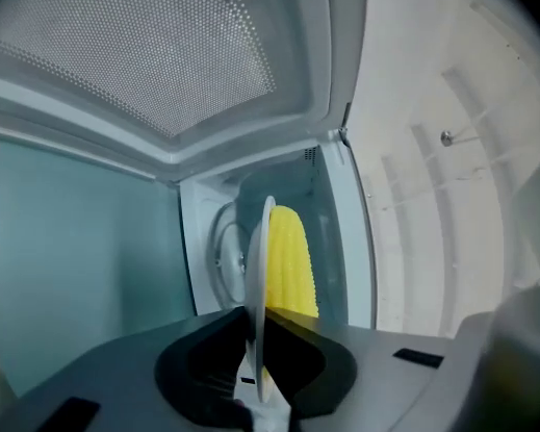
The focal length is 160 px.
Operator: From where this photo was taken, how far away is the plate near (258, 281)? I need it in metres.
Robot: 0.090 metres
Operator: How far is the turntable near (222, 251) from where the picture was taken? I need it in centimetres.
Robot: 23.9 centimetres
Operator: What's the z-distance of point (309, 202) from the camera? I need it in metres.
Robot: 0.395 metres
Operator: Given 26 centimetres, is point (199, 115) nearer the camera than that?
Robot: Yes
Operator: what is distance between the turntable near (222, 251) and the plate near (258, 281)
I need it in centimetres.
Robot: 16.5 centimetres
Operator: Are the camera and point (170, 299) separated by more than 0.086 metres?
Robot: Yes
